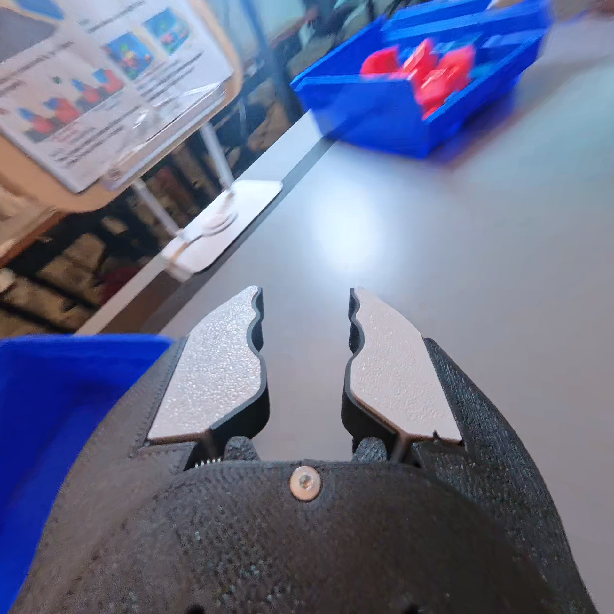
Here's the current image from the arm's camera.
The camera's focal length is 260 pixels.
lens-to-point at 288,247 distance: 0.36 meters
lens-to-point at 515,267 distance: 0.23 meters
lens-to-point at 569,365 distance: 0.17 meters
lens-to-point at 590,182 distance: 0.24 meters
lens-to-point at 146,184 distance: 2.68 meters
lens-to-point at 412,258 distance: 0.27 meters
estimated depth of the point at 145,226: 2.05 meters
